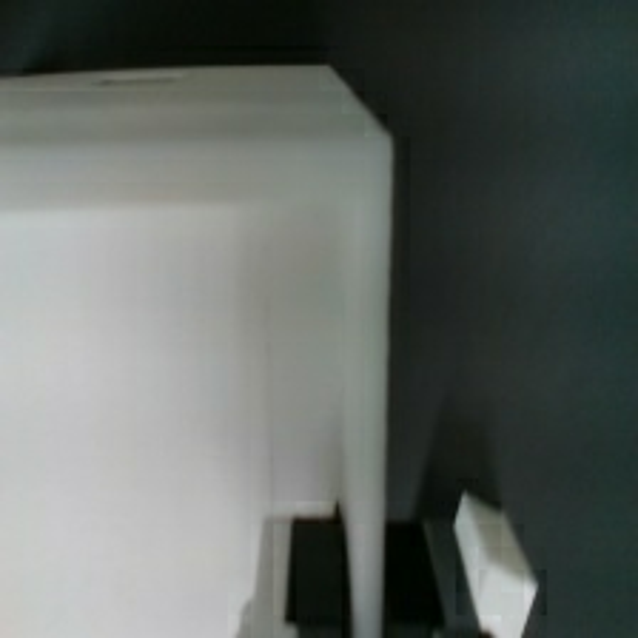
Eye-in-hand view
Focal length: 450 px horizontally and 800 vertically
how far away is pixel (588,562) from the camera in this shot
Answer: Maybe 21.2 cm.
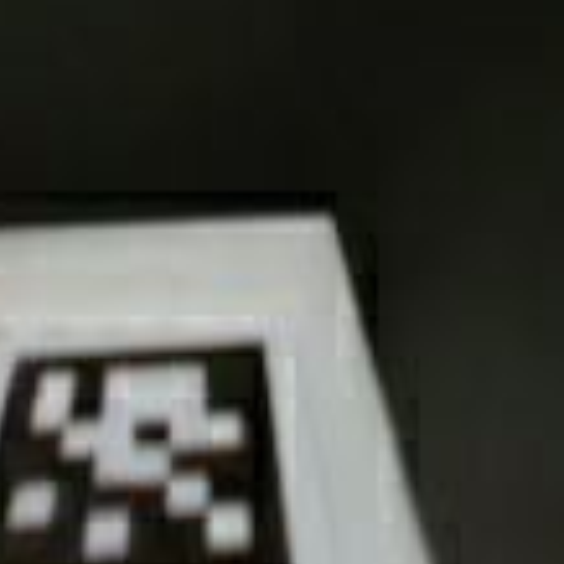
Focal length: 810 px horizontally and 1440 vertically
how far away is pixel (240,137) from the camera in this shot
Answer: Maybe 9.3 cm.
